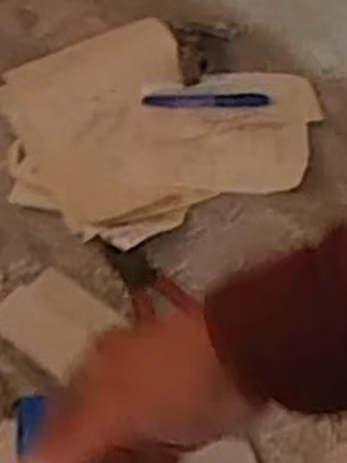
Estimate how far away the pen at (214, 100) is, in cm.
101.4
